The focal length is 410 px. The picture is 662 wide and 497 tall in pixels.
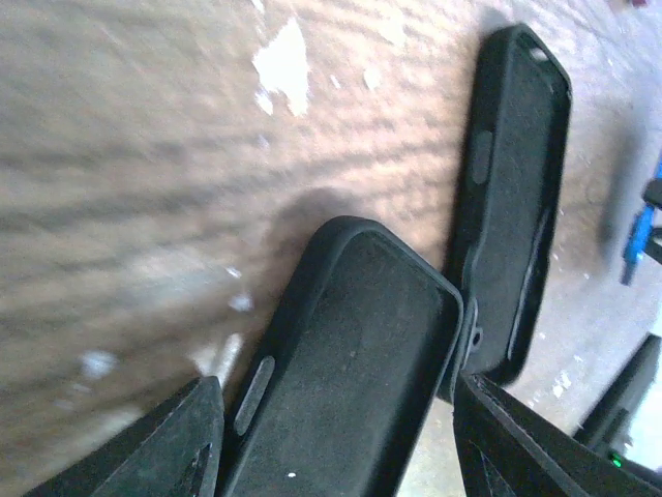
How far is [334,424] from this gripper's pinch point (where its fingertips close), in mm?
34

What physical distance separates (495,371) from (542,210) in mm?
83

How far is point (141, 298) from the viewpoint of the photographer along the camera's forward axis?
8.3 cm

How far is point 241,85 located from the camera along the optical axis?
9.1 cm

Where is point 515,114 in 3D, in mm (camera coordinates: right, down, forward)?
(75, -57, 168)

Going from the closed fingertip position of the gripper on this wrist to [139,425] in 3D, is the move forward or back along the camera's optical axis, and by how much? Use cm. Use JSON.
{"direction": "back", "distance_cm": 2.7}

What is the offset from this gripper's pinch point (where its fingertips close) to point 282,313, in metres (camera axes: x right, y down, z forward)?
(-0.014, -0.019, 0.010)

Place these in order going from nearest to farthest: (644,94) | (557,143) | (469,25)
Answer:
(469,25) → (557,143) → (644,94)

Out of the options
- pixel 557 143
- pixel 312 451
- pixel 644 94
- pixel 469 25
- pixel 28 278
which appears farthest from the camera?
pixel 644 94

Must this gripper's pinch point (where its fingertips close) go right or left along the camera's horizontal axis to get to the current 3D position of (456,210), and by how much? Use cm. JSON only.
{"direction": "right", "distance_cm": 4.7}

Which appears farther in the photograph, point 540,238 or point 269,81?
point 540,238

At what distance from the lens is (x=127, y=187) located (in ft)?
0.256

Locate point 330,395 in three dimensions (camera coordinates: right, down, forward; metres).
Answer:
(-0.001, 0.043, 0.121)

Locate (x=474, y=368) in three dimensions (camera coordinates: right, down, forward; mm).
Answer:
(62, 51, 179)

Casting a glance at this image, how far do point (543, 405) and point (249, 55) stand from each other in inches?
11.28

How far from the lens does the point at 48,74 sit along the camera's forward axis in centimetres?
6.7

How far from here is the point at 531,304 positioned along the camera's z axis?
0.210 meters

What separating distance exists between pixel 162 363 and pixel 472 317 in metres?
0.117

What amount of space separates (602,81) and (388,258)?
0.228m

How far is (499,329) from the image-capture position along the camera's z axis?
0.630ft

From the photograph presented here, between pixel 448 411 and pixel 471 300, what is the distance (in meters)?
0.058

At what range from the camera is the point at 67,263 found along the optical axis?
73 millimetres

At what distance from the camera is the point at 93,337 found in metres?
0.078

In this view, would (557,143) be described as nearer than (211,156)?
No

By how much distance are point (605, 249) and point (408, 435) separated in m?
0.266

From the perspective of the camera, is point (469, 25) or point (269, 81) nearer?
point (269, 81)

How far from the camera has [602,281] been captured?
33.0 cm
